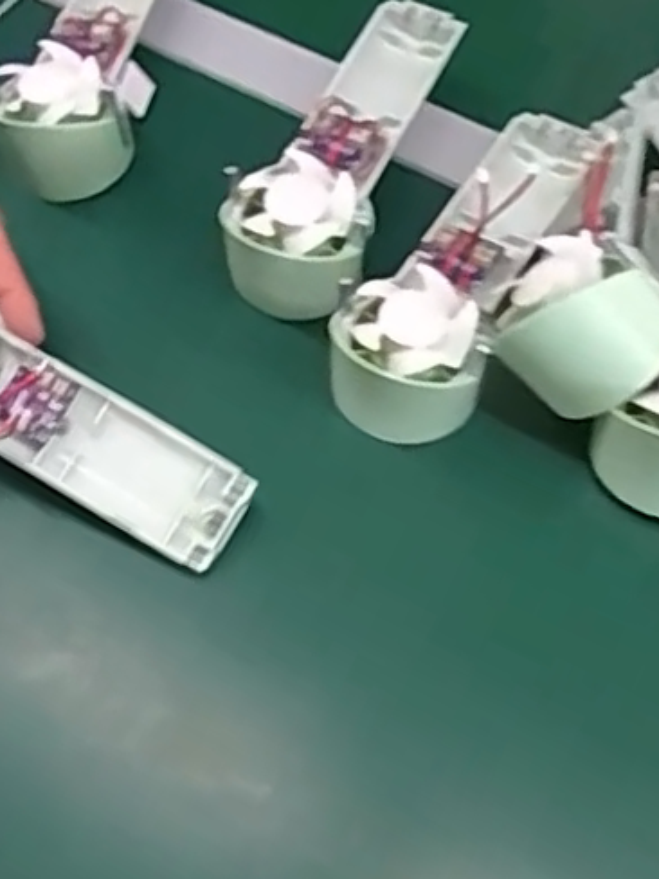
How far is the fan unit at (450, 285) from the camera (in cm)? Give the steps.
Endpoints: (528, 113), (369, 436)
Physical size ≈ 15.7 cm
Size in the image = √((528 - 369)² + (436 - 113)²) = 360 px
Focal length ≈ 1030 px
Depth = focal length · physical size / size in the image = 1030 · 15.7 / 360 = 44.9 cm
